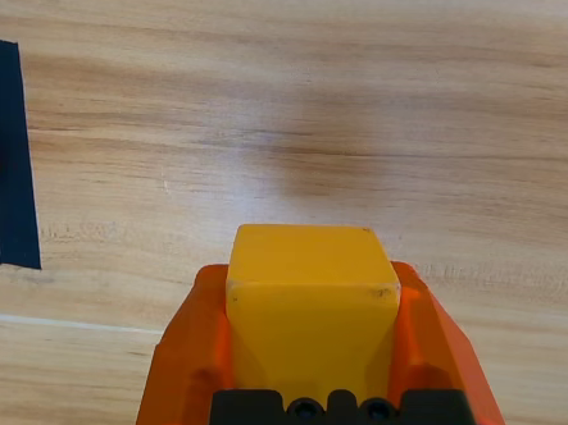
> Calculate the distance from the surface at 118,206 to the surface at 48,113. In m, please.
approx. 0.049 meters
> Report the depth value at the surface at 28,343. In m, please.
approx. 0.256 meters
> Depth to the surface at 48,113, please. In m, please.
approx. 0.219 meters
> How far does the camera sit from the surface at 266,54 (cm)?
approx. 20.6 centimeters
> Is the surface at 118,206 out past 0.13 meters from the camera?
yep
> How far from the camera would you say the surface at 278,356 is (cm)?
approx. 11.9 centimeters
